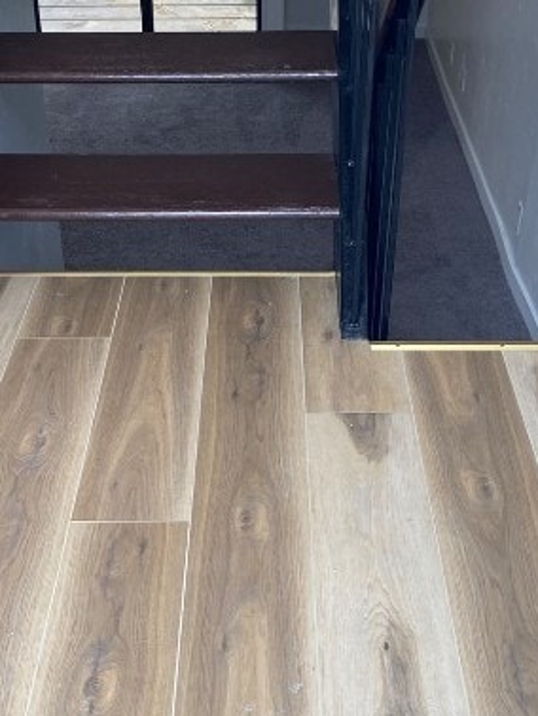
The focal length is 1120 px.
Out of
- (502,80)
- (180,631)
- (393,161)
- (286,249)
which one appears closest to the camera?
(180,631)

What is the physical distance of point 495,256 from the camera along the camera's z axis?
5577 millimetres

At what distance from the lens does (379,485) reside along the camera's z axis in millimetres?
1725

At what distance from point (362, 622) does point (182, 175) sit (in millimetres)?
1195

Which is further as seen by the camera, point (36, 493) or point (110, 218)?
point (110, 218)

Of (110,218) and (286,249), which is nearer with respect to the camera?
(110,218)

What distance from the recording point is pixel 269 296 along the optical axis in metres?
2.25

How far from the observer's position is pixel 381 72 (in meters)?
1.89

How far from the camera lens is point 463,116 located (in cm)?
650

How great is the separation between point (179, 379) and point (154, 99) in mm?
5864

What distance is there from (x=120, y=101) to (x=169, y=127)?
489mm

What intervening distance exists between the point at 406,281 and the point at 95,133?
2.49 m

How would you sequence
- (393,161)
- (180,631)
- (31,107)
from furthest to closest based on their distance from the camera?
(31,107)
(393,161)
(180,631)

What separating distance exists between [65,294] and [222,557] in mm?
846

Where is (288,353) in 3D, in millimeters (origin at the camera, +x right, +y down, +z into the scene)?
(36, -9, 2058)

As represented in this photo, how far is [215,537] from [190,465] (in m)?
0.18

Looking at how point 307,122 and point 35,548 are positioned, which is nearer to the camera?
point 35,548

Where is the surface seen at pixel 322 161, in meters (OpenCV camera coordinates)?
(0.12, -0.42, 2.41)

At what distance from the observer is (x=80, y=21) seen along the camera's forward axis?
788cm

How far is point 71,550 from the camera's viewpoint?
63.1 inches

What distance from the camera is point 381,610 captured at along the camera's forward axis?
1506 mm

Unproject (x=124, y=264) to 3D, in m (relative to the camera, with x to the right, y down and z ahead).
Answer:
(-0.81, -0.52, 6.20)

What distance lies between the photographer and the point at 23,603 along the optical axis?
59.7 inches
